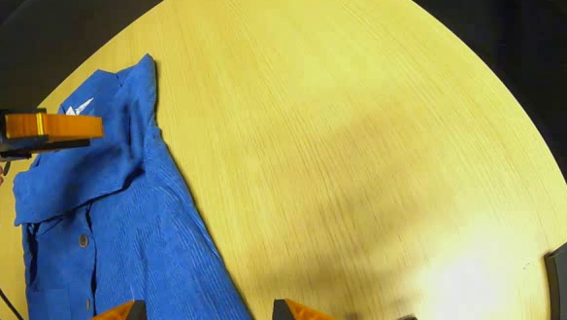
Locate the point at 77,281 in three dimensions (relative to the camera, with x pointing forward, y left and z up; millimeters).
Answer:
(323, 272, -191)

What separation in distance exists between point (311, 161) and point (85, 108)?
46.2 centimetres

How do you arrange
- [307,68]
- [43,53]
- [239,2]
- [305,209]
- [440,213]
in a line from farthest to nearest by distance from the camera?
[43,53], [239,2], [307,68], [305,209], [440,213]

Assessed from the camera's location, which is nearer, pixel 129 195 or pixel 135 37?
pixel 129 195

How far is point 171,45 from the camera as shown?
0.468 meters

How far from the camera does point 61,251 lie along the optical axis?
0.359m

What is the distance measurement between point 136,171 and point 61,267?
214 millimetres

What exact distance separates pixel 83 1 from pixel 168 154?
1.452ft

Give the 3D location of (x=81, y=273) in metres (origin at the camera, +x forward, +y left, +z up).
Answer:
(0.326, 0.265, -0.177)

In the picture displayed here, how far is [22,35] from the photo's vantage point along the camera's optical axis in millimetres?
429

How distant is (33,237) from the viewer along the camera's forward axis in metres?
0.401

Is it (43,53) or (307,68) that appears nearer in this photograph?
(307,68)

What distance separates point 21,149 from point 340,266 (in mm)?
310

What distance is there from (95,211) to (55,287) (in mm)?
159

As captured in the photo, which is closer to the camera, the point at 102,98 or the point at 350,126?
the point at 350,126

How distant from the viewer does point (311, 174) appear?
28.7cm

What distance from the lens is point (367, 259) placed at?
0.238m

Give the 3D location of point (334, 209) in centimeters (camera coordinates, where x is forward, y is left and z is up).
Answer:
(26.5, -4.6, -4.7)

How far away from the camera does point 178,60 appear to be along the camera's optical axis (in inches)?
17.38

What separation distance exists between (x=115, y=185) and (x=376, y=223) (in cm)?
31.9

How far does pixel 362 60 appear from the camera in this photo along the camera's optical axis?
31.4 cm

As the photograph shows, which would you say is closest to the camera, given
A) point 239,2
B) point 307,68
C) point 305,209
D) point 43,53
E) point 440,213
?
point 440,213

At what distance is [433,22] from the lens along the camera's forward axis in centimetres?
29.5
